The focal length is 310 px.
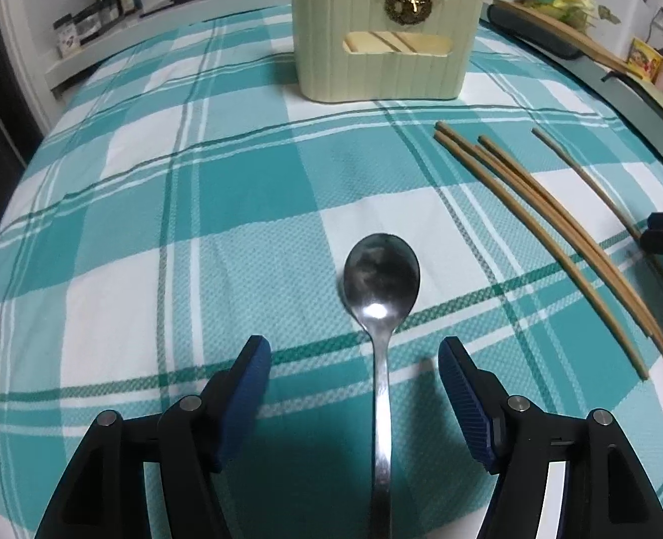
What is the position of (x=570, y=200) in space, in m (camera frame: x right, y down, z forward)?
(0.184, -0.052, 0.183)

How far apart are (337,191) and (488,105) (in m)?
0.202

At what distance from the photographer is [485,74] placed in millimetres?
290

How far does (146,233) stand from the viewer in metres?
0.170

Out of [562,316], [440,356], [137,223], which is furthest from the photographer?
[137,223]

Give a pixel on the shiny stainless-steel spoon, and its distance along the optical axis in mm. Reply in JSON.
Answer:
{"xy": [381, 280], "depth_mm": 140}

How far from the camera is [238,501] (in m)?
0.098

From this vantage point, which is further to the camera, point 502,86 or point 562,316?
point 502,86

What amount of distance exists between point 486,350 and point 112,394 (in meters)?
0.187

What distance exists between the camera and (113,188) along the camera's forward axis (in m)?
0.194

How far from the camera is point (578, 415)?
0.348ft

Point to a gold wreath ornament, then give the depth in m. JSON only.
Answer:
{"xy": [409, 6], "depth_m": 0.163}

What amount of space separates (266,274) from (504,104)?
11.54 inches

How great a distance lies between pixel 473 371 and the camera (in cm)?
9.0

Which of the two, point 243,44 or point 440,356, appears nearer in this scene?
point 440,356

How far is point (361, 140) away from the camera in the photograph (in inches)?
8.20

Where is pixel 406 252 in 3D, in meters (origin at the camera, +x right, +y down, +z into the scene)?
(0.036, -0.008, 0.144)

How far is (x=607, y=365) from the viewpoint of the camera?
0.117 m

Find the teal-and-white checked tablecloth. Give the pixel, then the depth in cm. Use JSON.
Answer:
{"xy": [235, 210], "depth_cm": 17.6}

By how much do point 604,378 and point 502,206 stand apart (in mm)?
128
